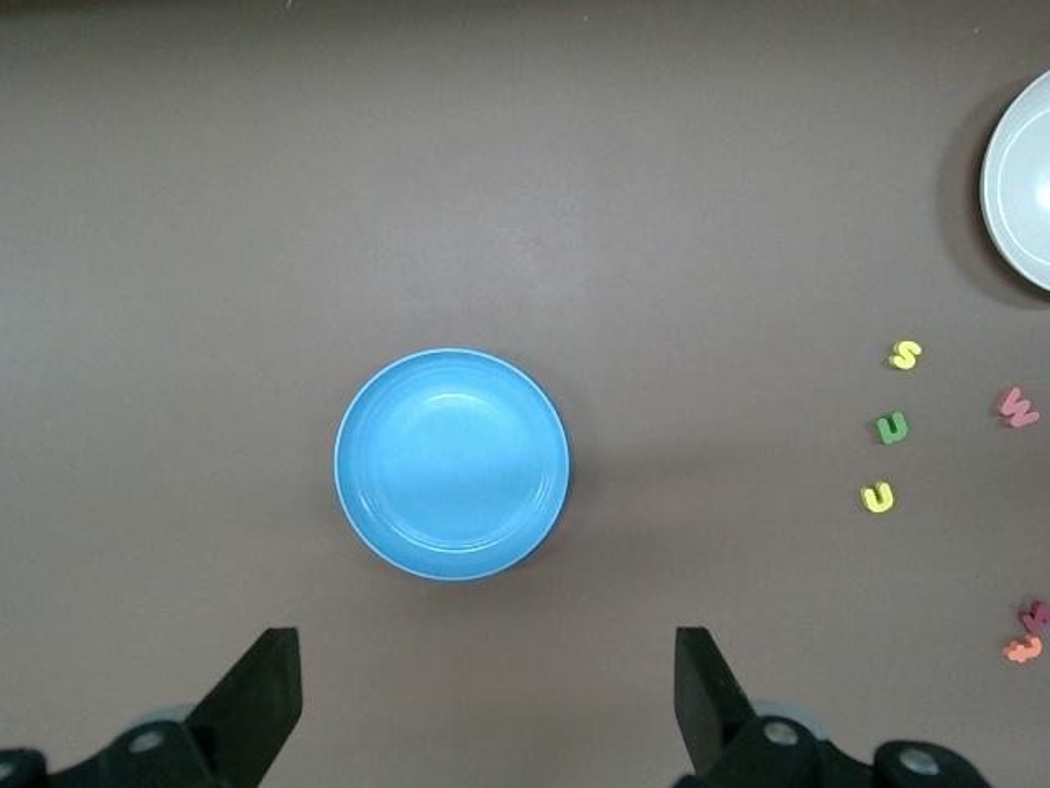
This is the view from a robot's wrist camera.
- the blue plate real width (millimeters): 196
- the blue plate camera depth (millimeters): 551
